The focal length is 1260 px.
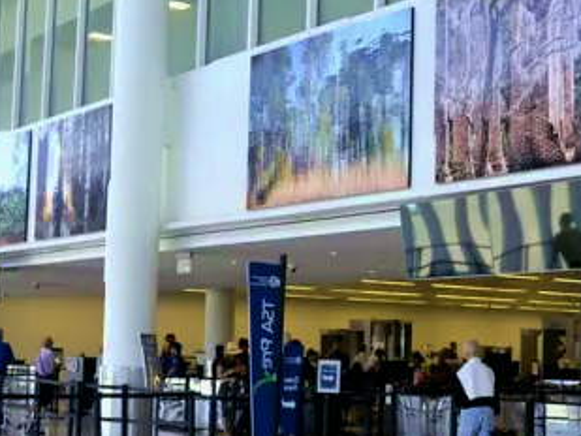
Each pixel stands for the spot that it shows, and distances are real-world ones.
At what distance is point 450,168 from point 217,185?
485 centimetres

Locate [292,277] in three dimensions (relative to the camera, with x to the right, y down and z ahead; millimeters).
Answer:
(41, 1226, 26101)

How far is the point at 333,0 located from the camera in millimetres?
16148

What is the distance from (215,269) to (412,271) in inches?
406

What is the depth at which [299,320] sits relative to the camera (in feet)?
143

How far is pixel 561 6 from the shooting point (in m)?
12.3

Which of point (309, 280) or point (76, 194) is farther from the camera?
point (309, 280)

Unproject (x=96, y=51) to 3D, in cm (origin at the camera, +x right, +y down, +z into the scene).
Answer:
(-327, -281, 2150)

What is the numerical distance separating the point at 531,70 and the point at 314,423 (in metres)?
8.37

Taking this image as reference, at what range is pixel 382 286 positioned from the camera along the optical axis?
3392 cm

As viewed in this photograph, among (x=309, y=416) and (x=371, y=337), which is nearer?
(x=309, y=416)

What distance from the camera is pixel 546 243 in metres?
12.2

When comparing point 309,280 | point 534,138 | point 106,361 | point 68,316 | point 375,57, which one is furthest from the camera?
point 68,316

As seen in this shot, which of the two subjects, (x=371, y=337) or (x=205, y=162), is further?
(x=371, y=337)

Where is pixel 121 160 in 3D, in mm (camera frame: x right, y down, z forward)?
(-2416, -818, 18132)

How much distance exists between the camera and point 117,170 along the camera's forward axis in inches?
717

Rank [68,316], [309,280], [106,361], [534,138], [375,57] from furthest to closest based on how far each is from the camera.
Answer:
[68,316]
[309,280]
[106,361]
[375,57]
[534,138]

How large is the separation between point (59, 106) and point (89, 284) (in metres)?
8.73

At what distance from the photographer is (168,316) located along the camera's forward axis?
141 feet

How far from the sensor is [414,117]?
1426 cm

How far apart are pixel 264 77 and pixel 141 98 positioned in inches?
89.8

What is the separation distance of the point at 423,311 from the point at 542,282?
12.0 metres

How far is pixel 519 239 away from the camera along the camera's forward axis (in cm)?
1255
